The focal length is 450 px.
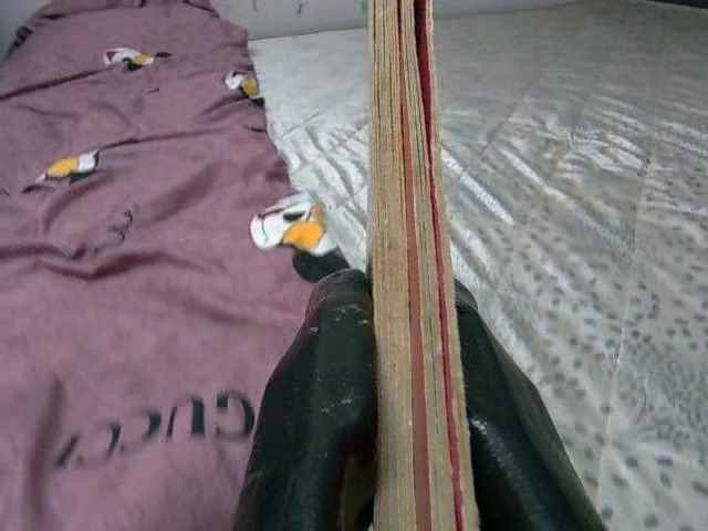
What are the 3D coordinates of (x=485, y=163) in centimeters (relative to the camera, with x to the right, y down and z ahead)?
(15.7, -12.7, 55.3)

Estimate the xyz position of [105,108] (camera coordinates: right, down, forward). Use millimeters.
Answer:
(-397, -249, 706)

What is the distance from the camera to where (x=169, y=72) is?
83.7cm

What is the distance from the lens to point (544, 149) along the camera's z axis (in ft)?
1.89

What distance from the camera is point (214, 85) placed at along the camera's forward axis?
0.74 metres

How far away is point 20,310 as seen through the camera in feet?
1.13

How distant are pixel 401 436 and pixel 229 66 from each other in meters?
0.92

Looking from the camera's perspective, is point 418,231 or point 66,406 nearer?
point 418,231

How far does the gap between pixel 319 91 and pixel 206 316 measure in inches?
23.78

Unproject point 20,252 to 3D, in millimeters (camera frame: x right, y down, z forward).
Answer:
(-305, -13, 406)

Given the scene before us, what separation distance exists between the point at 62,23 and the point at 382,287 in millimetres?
1214

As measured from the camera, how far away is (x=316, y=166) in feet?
1.88

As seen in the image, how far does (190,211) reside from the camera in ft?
1.44

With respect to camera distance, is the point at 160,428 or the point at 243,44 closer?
the point at 160,428

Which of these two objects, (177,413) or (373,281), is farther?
(177,413)

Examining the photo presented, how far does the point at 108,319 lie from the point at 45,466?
14.3 cm

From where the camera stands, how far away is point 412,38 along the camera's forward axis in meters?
0.09

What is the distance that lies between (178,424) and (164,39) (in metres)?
0.98

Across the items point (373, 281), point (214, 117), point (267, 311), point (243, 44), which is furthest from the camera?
point (243, 44)

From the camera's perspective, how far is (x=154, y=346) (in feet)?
0.95

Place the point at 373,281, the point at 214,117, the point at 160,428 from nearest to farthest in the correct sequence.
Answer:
1. the point at 373,281
2. the point at 160,428
3. the point at 214,117

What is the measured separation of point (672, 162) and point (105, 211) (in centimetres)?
63.5

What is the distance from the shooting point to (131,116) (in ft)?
2.21
